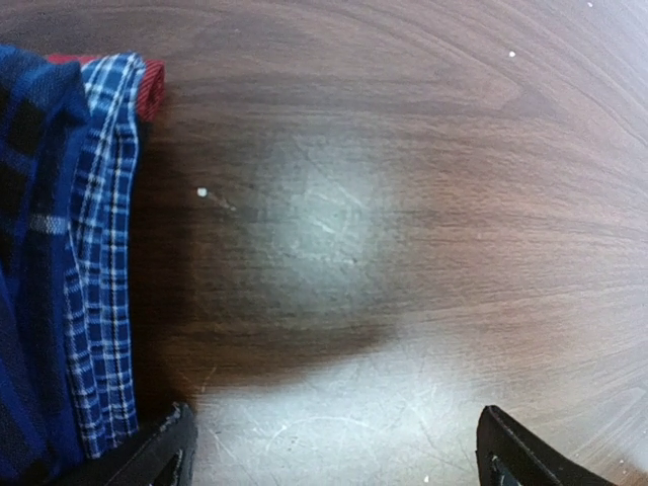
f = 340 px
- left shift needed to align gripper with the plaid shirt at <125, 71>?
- Yes.
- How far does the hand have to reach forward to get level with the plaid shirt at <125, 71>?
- 10 millimeters.
